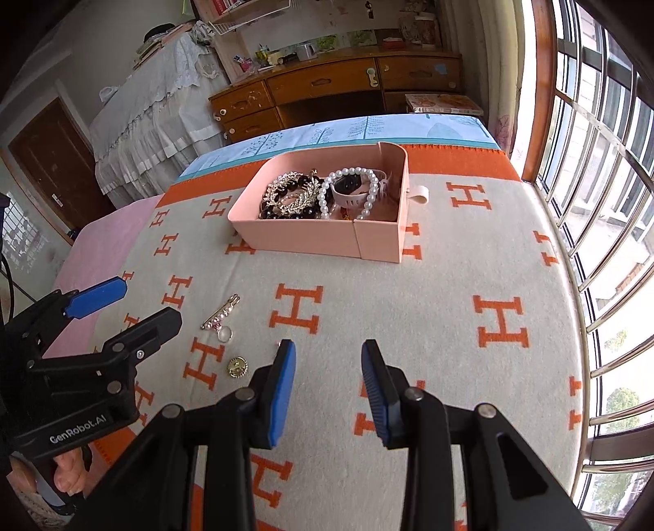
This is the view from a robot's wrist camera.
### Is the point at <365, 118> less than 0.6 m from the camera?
Yes

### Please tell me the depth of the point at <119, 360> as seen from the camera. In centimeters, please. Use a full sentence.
The point at <119, 360> has a depth from the camera of 8.2 cm.

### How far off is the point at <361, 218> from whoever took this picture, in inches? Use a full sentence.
The camera sees the point at <361, 218> at a depth of 8.9 in.

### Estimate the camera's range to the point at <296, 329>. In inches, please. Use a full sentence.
Looking through the camera, the point at <296, 329> is about 8.1 in away.

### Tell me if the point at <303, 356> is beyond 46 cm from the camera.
No

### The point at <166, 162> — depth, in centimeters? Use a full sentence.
The point at <166, 162> appears at a camera distance of 118.5 cm.

